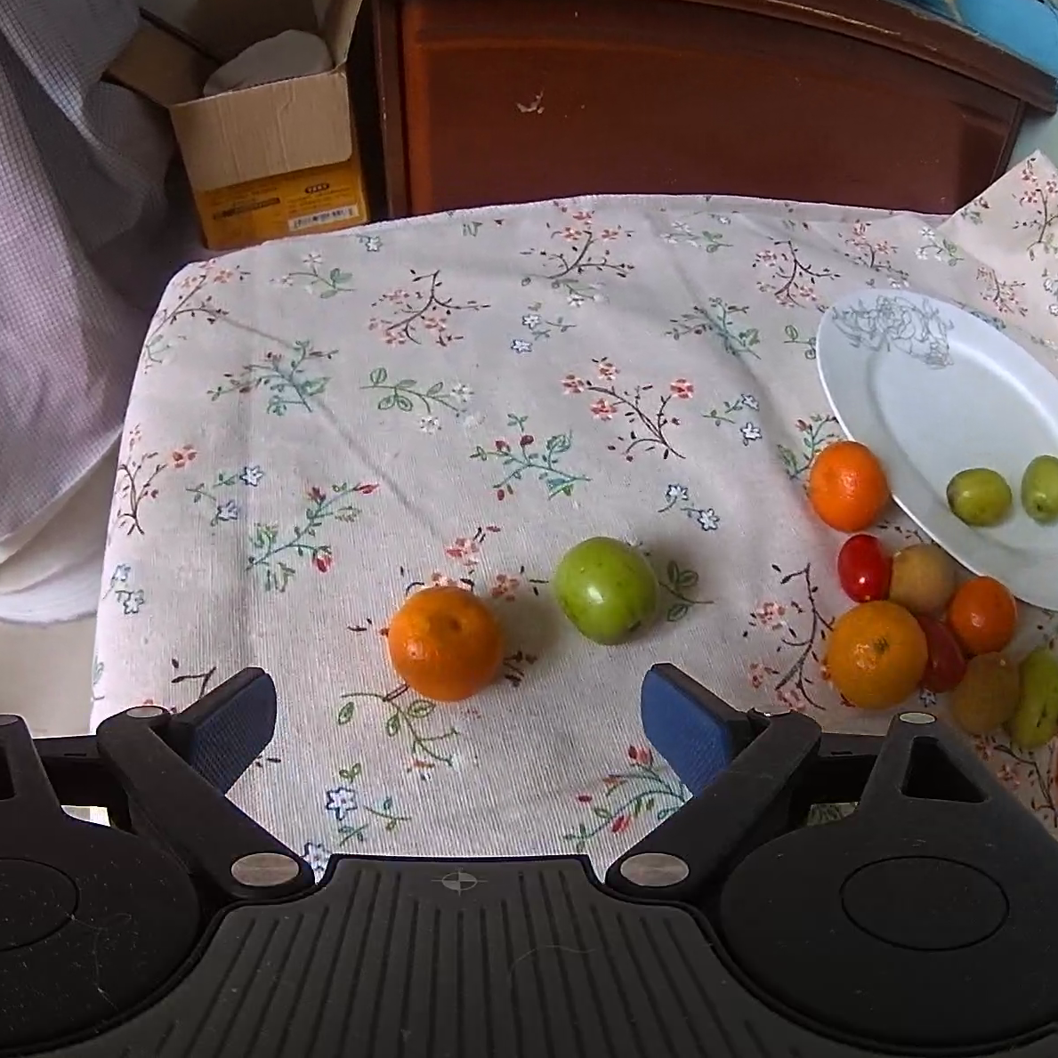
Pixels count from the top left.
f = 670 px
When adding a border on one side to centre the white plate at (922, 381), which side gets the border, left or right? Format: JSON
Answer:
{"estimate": "right"}
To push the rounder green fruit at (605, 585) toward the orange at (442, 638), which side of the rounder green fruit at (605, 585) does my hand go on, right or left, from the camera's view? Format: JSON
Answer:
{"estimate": "right"}
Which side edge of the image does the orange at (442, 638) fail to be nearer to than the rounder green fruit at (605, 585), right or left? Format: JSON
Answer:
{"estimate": "right"}
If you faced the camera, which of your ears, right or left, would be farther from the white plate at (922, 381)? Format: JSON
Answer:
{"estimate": "right"}
